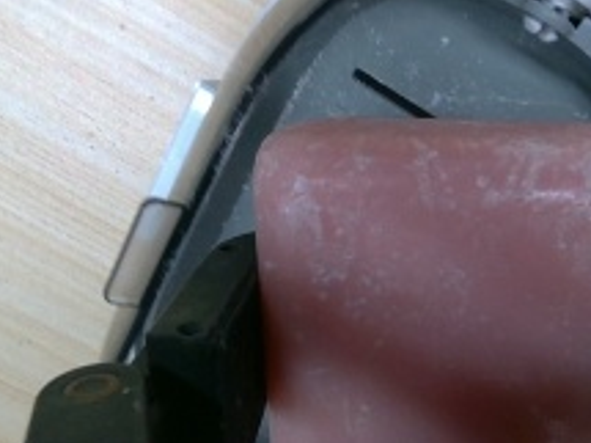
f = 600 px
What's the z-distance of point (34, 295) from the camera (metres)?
0.19
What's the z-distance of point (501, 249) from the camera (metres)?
0.06
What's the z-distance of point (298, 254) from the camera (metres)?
0.07
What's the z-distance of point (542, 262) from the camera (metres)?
0.06
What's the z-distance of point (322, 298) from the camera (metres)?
0.07
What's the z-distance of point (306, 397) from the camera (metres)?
0.07
